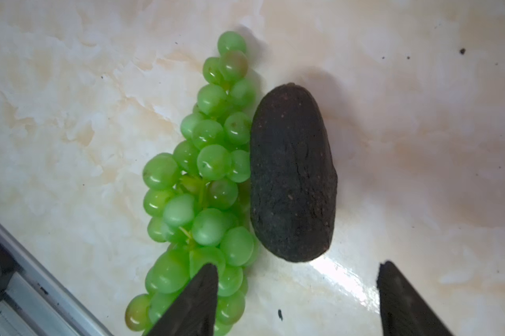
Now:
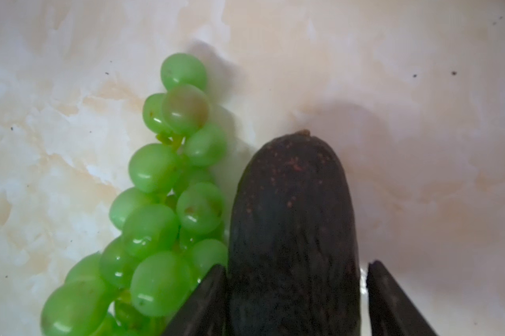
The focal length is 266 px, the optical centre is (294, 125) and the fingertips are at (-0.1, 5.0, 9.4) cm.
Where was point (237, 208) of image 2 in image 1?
[254, 125]
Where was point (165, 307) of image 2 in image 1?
[215, 175]
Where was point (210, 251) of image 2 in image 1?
[242, 156]
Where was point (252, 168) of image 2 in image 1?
[262, 101]
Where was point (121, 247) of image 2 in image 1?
[188, 143]
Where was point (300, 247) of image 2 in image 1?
[289, 144]
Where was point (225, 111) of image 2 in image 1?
[255, 73]
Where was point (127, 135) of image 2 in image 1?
[185, 86]
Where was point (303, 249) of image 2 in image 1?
[291, 146]
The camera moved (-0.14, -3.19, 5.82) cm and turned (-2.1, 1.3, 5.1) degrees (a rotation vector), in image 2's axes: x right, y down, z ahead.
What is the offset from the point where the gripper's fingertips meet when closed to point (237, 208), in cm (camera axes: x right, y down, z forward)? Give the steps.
Match in image 1: (254, 125)
Lens distortion: small
With the camera's turn undone = (254, 125) rotated by (2.1, -1.3, -5.1) degrees = (248, 119)
Disparity in y = 119 - 208 = -89 px
Pixels from centre = 119 - 125 = -6 px
Depth = (focal length × move down - pixels from centre × move ahead) / disparity = (266 × (-3.19) - (-6) × 5.82) / (-89) = (-848.54 - (-34.92)) / (-89) = -813.62 / (-89) = 9.1 cm
Right of the camera ≈ -2.0 cm
Down from the camera ≈ 2.7 cm
Offset = (right, down, depth) - fingertips = (-2.0, 2.7, 9.1) - (-0.1, 5.0, 9.4) = (-1.9, -2.3, -0.3) cm
Is that point where the fingertips would close? no
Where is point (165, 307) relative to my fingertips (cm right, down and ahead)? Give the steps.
Match in image 1: (215, 175)
Lens distortion: small
With the camera's turn undone = (215, 175) rotated by (2.1, -1.3, -5.1) degrees = (213, 172)
Disparity in y = 172 - 307 = -135 px
Pixels from centre = 172 - 125 = 47 px
Depth = (focal length × move down - pixels from centre × move ahead) / disparity = (266 × (-3.19) - 47 × 5.82) / (-135) = (-848.54 - 273.54) / (-135) = -1122.08 / (-135) = 8.3 cm
Right of the camera ≈ -4.1 cm
Down from the camera ≈ 5.3 cm
Offset = (right, down, depth) - fingertips = (-4.1, 5.3, 8.3) - (-0.1, 5.0, 9.4) = (-4.0, 0.3, -1.1) cm
Is that point where the fingertips would close? maybe
